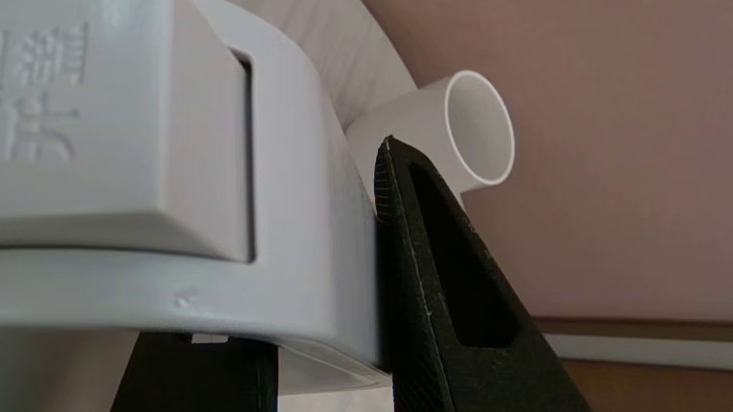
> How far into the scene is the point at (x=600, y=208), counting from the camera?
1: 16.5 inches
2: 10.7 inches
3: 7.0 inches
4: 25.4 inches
4
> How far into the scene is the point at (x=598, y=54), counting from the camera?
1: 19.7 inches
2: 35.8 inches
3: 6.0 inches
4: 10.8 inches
1
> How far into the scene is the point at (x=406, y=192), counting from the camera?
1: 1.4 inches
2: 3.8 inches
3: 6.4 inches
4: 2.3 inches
2
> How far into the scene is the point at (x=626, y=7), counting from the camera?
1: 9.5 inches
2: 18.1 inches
2
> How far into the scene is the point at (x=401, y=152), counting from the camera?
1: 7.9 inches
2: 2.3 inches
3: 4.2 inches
3
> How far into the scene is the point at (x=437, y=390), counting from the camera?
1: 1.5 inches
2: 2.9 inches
2
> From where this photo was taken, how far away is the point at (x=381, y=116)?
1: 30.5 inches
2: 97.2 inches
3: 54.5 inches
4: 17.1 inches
4
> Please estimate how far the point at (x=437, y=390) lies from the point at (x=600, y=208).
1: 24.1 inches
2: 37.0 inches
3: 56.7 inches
1
